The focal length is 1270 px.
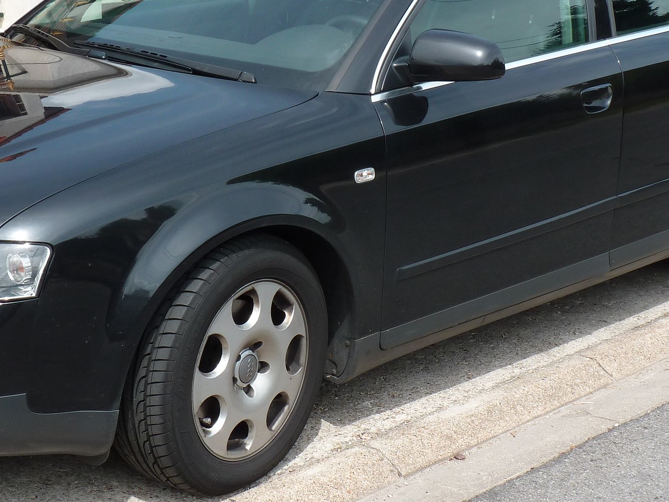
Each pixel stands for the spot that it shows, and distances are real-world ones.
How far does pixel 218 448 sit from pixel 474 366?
1.44 meters

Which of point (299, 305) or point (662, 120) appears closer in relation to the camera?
point (299, 305)

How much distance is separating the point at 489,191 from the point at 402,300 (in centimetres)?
49

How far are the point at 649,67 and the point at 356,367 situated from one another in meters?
1.70

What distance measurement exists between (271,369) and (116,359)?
21.8 inches

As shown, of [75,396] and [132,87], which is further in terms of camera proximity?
[132,87]

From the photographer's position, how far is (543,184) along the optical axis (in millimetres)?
4353

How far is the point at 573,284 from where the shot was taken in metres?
4.67

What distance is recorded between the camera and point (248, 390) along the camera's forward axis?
358cm

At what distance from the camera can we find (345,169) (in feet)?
12.0

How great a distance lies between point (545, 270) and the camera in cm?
450

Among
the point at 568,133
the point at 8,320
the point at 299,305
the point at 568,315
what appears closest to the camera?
the point at 8,320

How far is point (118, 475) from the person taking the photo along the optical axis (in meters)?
3.71

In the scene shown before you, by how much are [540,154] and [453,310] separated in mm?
612

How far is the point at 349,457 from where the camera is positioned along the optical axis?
12.7 feet

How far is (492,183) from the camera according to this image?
4.15 m

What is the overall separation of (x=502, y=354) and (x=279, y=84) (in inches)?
61.1

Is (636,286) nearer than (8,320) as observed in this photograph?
No

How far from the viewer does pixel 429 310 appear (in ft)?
13.4

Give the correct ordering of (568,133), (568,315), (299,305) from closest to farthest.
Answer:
(299,305)
(568,133)
(568,315)

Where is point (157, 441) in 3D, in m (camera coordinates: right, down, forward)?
(-0.46, 0.50, 3.33)

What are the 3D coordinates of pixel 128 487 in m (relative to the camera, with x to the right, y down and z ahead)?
(-0.59, 0.68, 3.65)

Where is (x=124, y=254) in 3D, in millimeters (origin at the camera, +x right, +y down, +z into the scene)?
(-528, 9, 3173)
